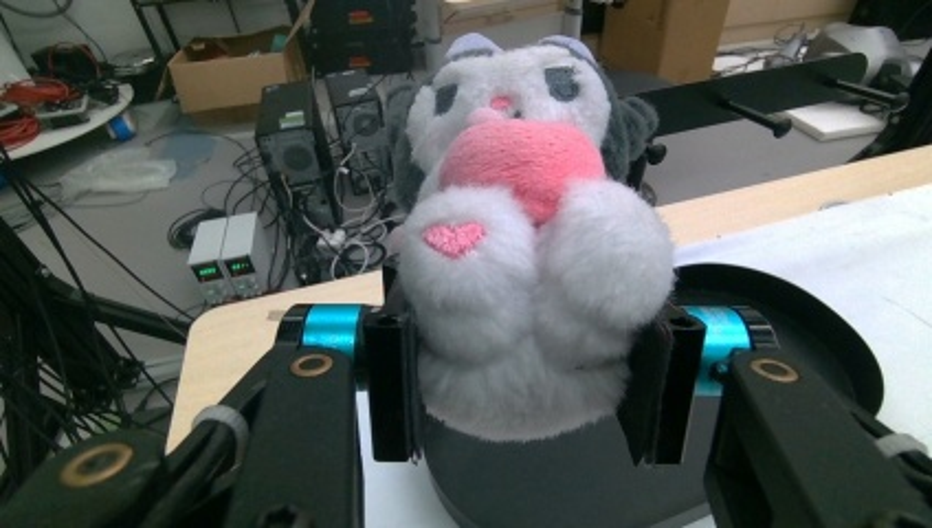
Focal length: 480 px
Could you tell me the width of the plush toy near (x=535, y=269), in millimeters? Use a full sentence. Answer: From the image, the width of the plush toy near (x=535, y=269) is estimated at 44mm.
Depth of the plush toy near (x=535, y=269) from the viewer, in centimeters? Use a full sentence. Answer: The plush toy near (x=535, y=269) appears at a camera distance of 7.7cm.
